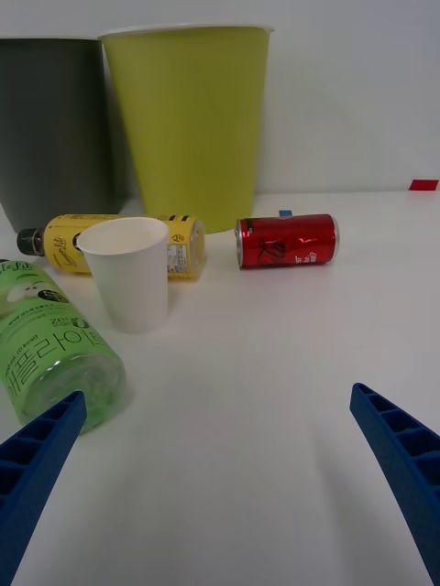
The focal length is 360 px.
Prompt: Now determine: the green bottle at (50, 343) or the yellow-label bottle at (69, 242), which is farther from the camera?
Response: The yellow-label bottle is more distant.

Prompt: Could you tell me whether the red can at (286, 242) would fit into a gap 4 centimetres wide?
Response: No

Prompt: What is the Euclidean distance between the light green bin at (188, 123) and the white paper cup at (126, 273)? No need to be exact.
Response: They're about 23 centimetres apart.

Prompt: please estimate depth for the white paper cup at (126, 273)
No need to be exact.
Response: Around 27 centimetres.

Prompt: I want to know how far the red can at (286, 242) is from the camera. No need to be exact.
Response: Depth: 37 centimetres.

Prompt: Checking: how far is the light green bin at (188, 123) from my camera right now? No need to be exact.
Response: I'd estimate 40 centimetres.

